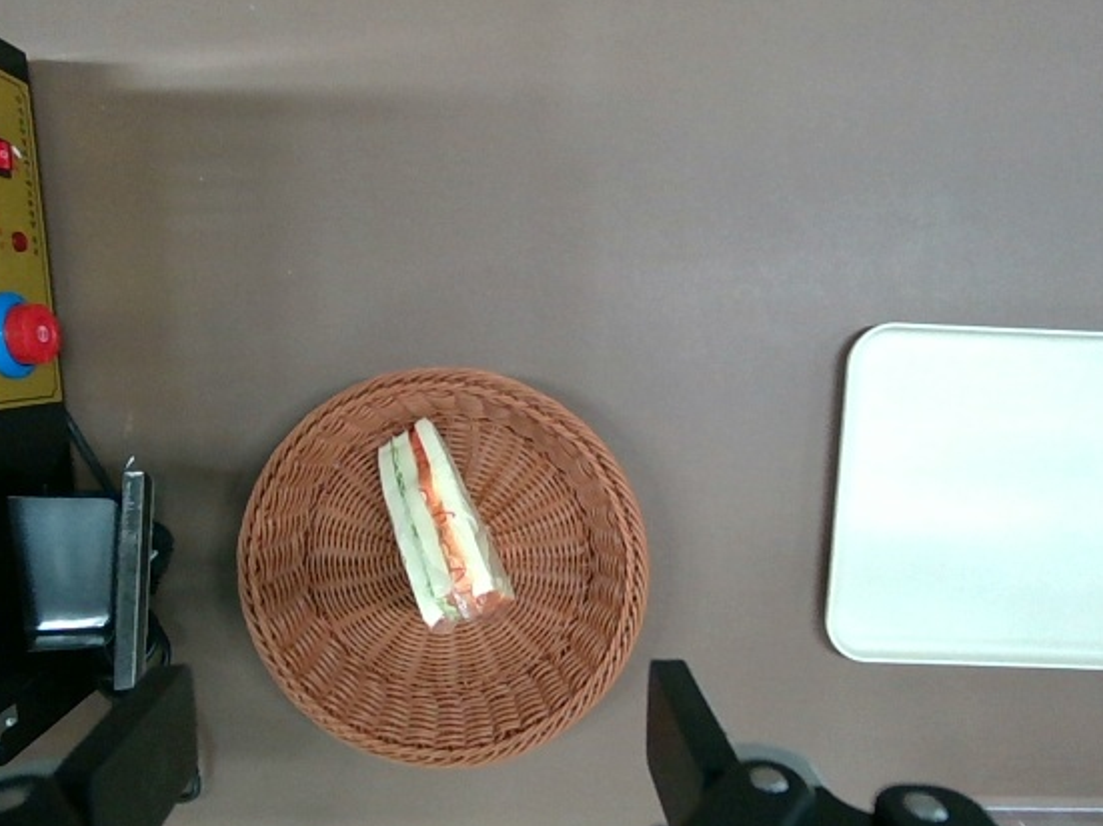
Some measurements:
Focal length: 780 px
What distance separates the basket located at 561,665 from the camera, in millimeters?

About 592 mm.

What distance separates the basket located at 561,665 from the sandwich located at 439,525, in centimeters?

About 16.6 cm.

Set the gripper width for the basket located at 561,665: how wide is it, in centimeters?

About 29.3 cm.

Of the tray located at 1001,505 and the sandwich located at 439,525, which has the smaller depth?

The sandwich.

